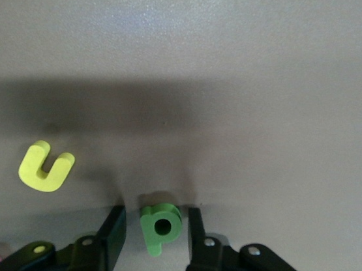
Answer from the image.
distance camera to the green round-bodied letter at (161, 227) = 0.16 metres.
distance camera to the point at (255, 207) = 0.17 metres.
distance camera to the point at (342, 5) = 0.13 metres.
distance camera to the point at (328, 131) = 0.16 metres.
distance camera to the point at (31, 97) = 0.13 metres.
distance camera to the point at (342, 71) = 0.14 metres.
